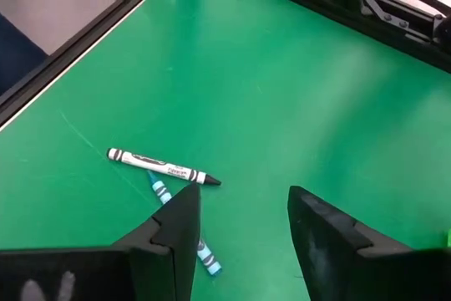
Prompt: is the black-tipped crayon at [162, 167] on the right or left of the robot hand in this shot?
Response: left

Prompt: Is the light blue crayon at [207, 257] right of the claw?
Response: no

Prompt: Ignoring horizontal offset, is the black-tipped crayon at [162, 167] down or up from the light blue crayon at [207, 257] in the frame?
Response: up

